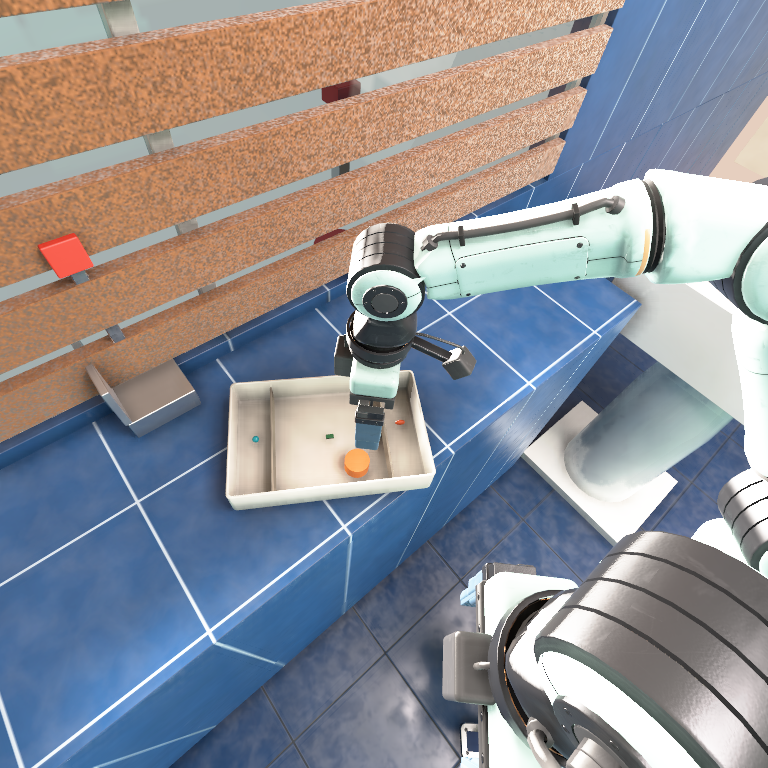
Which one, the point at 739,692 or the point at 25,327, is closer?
the point at 739,692

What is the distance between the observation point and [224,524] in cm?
60.1

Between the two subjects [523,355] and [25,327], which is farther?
[523,355]

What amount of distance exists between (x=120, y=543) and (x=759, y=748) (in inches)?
25.50

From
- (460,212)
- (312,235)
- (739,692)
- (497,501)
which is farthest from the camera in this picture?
(497,501)

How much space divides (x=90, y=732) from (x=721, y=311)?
110.8cm

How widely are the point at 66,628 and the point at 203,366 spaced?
15.31 inches

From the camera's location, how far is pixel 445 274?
35.4cm

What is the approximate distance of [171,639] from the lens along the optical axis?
0.52 metres

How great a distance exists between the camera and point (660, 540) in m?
0.15

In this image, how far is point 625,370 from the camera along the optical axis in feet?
6.19

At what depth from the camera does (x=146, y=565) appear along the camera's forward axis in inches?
22.24

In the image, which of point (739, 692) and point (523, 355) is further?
point (523, 355)

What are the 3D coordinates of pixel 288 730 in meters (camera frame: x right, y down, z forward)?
(-0.241, 0.875, 1.129)

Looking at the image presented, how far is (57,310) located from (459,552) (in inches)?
49.26

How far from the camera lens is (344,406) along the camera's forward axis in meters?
0.72

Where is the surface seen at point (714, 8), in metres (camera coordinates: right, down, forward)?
(0.768, -0.872, 1.038)

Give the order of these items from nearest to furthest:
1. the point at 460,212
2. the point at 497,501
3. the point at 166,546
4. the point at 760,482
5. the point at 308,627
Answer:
1. the point at 760,482
2. the point at 166,546
3. the point at 460,212
4. the point at 308,627
5. the point at 497,501

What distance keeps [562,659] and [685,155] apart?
6.850 ft

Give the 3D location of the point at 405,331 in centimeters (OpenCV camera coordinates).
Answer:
(2.0, -4.8, 41.3)

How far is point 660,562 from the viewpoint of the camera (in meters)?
0.14

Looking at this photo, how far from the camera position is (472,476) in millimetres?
1039

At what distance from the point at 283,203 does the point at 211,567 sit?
0.49 metres
